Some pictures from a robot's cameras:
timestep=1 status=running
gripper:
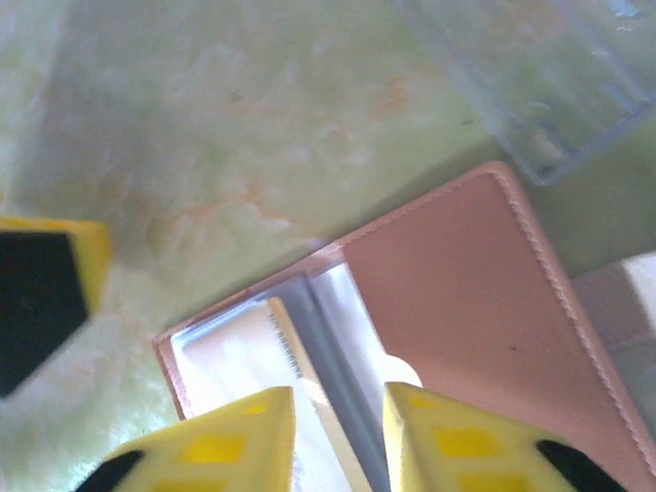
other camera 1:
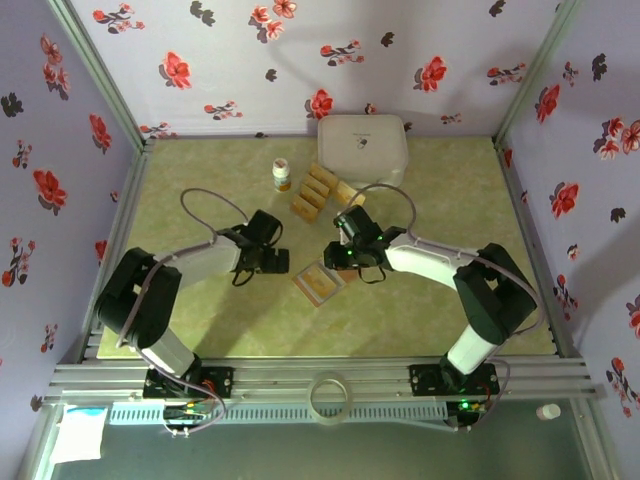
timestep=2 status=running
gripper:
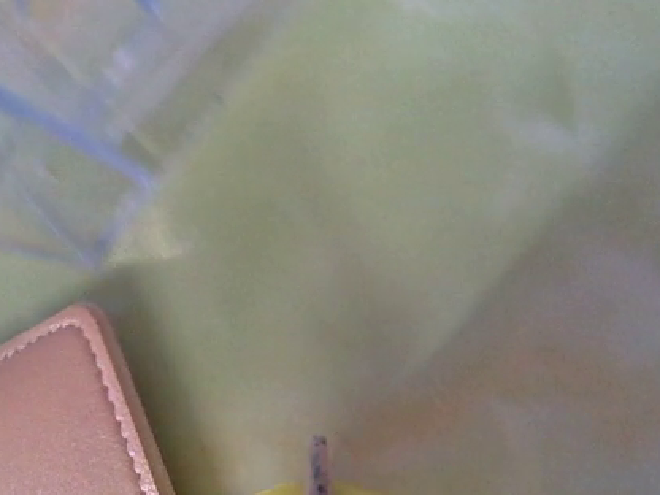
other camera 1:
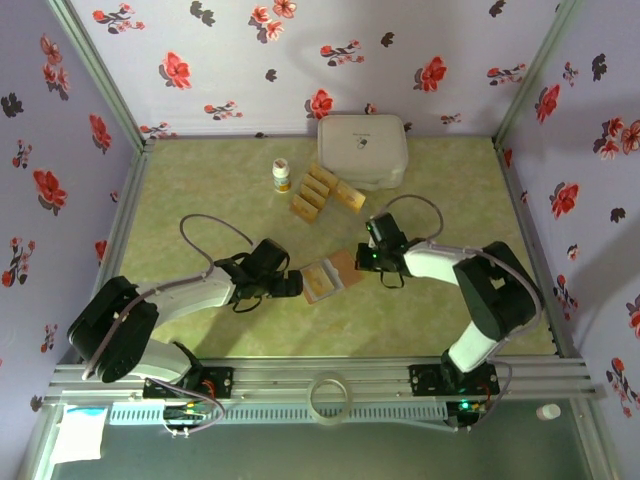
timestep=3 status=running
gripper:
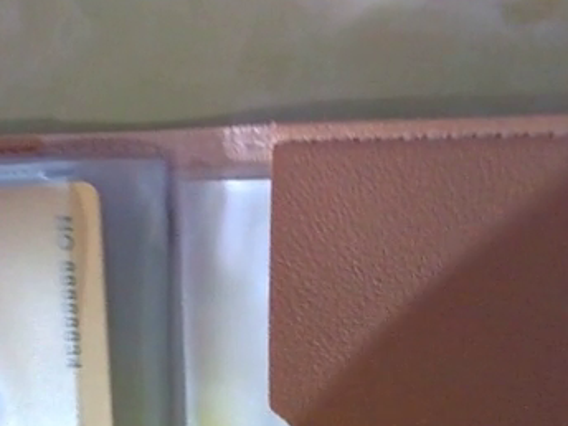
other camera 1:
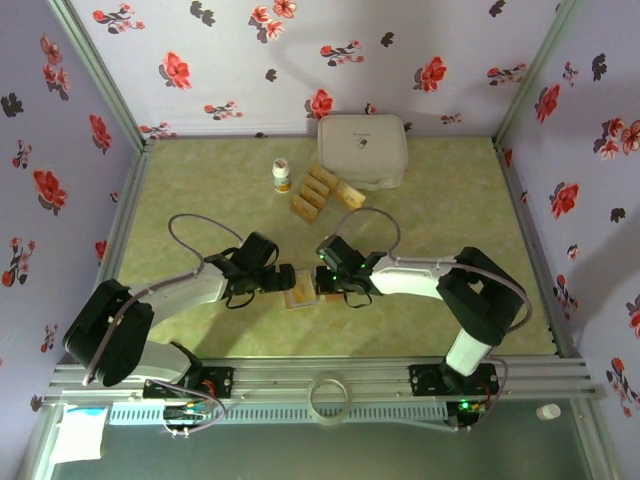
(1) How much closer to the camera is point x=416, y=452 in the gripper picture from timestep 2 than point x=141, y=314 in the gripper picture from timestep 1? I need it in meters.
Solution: 0.096
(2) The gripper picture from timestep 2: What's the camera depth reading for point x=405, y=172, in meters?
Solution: 0.093
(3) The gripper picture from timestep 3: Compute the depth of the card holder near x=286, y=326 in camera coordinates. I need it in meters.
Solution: 0.093
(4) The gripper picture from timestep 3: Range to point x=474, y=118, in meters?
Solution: 0.093
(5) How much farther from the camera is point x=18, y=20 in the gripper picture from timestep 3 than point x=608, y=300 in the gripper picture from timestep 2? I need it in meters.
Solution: 0.032
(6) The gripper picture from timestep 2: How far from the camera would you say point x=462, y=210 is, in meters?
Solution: 0.090
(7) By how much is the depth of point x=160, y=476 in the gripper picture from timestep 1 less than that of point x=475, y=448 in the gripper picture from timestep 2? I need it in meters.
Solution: 0.030
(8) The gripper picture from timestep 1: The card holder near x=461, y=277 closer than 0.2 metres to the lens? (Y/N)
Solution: Y.
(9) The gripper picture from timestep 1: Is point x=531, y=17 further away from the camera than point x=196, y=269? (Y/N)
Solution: N.
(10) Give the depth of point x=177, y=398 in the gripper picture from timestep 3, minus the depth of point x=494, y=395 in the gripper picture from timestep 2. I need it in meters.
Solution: 0.020
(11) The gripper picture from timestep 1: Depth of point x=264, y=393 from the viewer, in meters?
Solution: 0.086
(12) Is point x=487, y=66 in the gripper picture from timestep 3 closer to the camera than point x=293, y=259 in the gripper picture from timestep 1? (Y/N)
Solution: Y.
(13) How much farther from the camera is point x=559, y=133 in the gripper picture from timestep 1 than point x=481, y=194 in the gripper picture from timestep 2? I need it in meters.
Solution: 0.027
